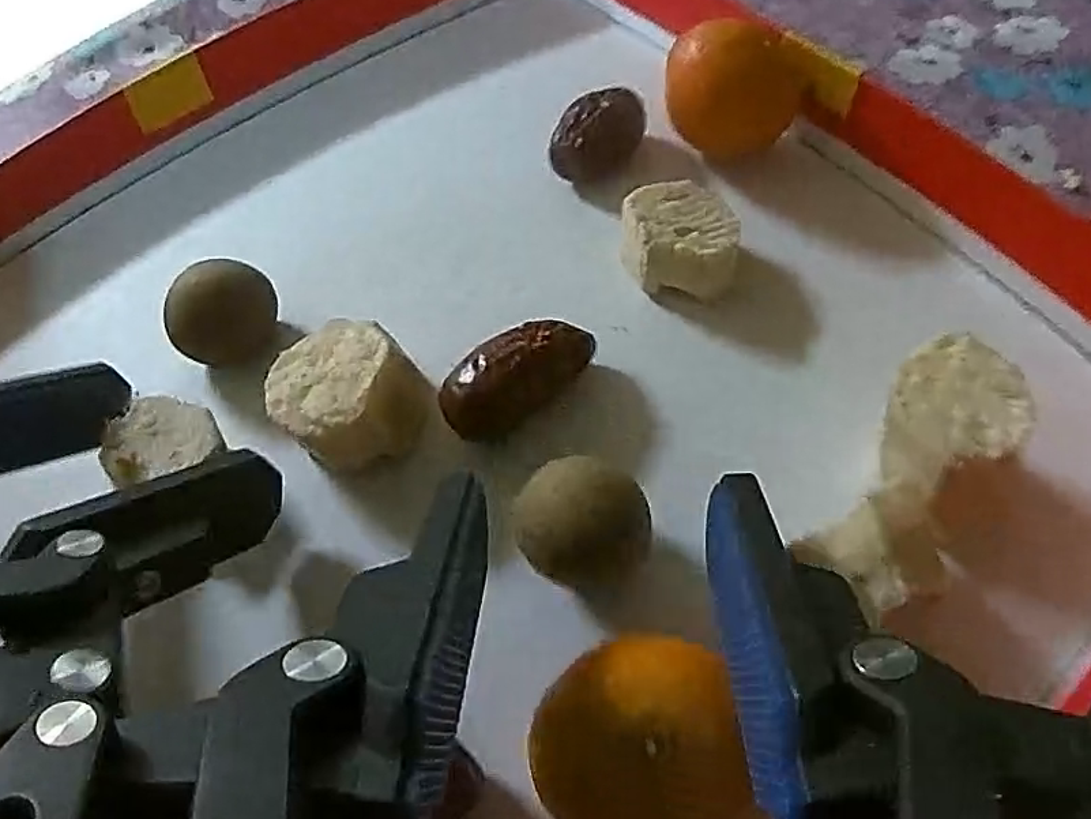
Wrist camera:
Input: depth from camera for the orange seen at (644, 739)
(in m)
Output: About 0.10 meters from the camera.
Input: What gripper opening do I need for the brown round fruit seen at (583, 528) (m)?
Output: That'd be about 0.02 meters.
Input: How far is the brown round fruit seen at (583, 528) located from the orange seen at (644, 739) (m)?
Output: Somewhere around 0.04 meters.
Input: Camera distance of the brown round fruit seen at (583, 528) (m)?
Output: The brown round fruit seen at (583, 528) sits about 0.13 meters away.
